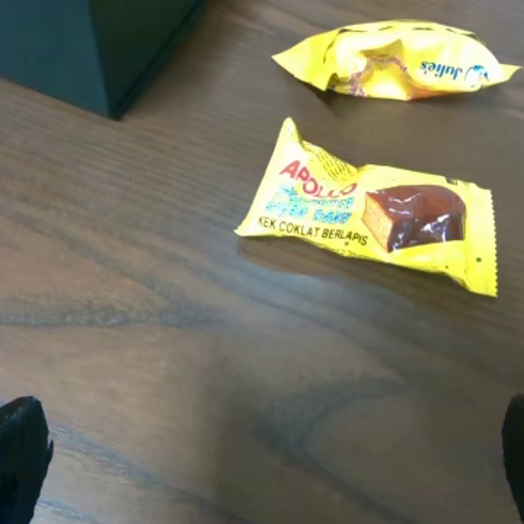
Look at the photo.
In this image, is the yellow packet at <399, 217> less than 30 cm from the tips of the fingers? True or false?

true

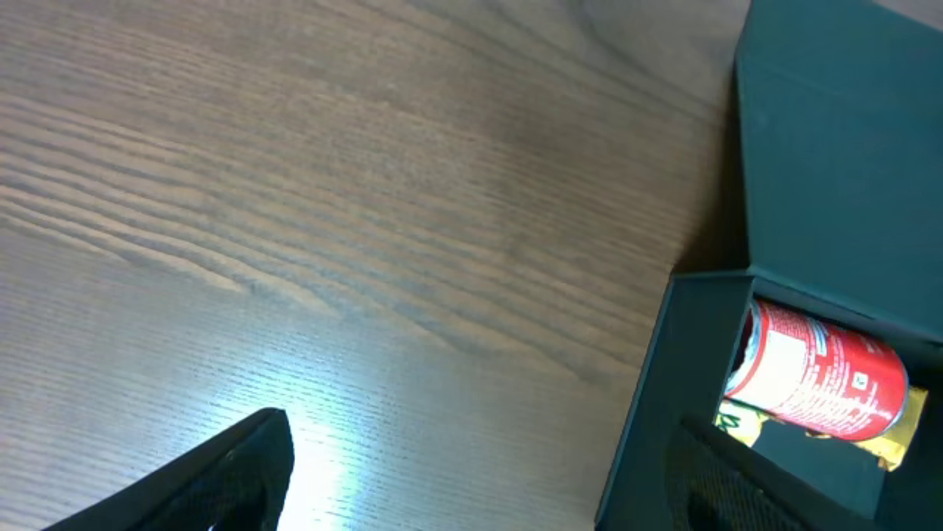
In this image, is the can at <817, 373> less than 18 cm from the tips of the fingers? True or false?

false

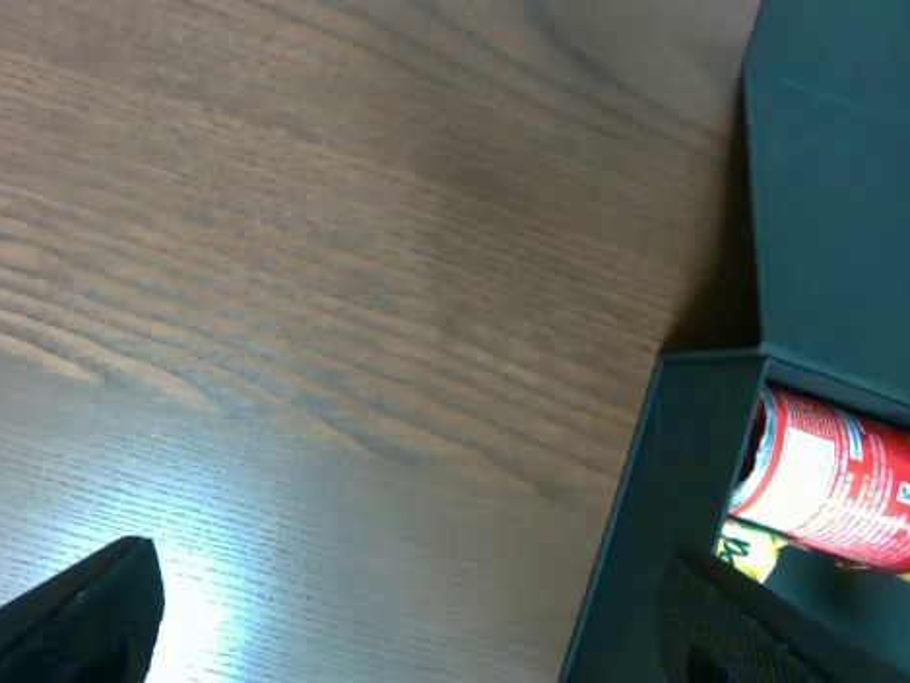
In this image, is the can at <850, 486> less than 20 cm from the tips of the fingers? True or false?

false

